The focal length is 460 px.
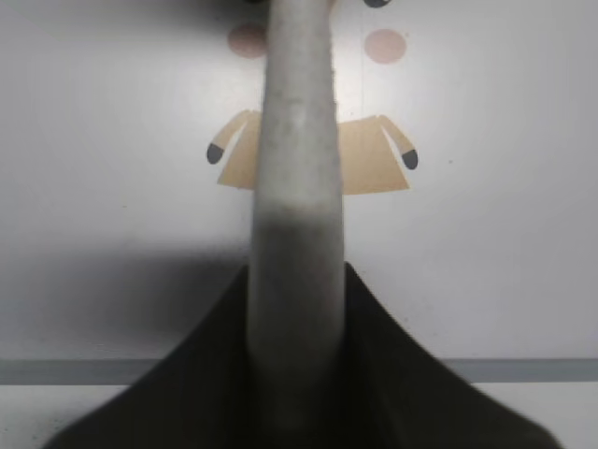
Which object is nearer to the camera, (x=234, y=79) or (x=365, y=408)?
(x=365, y=408)

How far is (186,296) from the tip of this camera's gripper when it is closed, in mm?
45

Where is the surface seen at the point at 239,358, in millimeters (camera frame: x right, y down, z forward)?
(-11, 27, 81)

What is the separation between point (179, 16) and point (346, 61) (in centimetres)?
5.4

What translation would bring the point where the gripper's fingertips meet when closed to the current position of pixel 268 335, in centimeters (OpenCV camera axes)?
(-0.4, -0.4, -4.3)

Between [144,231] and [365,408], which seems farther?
[144,231]

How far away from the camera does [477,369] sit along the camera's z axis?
15.1cm

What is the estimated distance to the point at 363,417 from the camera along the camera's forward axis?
7.3cm

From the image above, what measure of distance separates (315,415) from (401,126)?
0.097 metres

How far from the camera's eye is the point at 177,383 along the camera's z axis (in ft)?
0.231

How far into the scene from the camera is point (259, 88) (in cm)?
14.5

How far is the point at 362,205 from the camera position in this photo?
148mm

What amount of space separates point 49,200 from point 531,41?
0.160 m

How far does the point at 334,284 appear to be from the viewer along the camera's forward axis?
8.3cm

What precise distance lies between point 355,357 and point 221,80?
0.324ft

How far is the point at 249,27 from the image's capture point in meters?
0.144

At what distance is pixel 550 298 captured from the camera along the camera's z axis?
5.94 inches

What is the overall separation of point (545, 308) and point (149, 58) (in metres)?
0.150

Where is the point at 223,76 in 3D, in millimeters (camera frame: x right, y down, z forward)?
(-24, -41, 145)

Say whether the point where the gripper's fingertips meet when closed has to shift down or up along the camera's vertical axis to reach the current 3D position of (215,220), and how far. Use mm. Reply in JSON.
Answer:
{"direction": "up", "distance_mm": 21}

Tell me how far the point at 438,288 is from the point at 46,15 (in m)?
0.151

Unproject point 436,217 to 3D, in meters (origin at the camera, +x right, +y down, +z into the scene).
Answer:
(0.044, 0.003, 0.149)

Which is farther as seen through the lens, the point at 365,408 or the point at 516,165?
the point at 516,165

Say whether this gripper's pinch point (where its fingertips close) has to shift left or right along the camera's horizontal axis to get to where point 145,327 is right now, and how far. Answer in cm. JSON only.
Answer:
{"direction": "left", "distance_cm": 4.9}

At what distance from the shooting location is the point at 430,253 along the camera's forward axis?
0.149m
